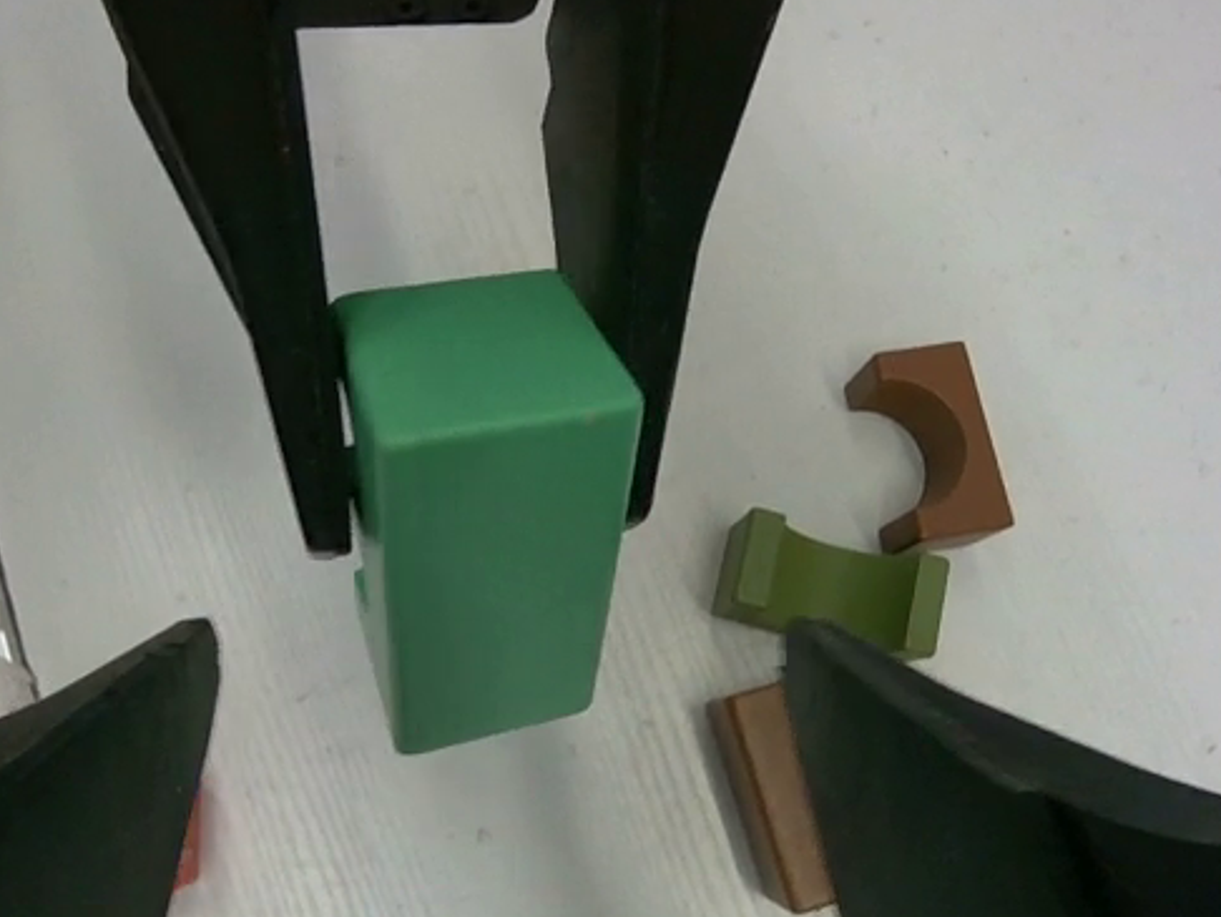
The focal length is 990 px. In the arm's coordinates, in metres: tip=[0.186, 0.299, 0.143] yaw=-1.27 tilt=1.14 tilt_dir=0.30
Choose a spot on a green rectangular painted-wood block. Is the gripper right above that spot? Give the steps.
Green rectangular painted-wood block: pixel (491, 508)
Where the gripper would land: (505, 616)
Offset right in the image ≈ -0.002 m
Offset up in the image ≈ 0.010 m
Image right, in the arm's axes = (cos(yaw), sin(yaw)) = (cos(-1.27), sin(-1.27)) = (0.296, -0.955)
Image up, in the arm's axes = (-sin(yaw), cos(yaw)) = (0.955, 0.296)
Move = offset right * image right + offset up * image up = -0.002 * (0.296, -0.955) + 0.010 * (0.955, 0.296) = (0.009, 0.005) m
Target = tip + move = (0.186, 0.299) + (0.009, 0.005) = (0.195, 0.304) m
Length of the move = sqrt(0.009^2 + 0.005^2) = 0.010 m
Lined up (within 0.02 m)? 0.010 < 0.02, so yes
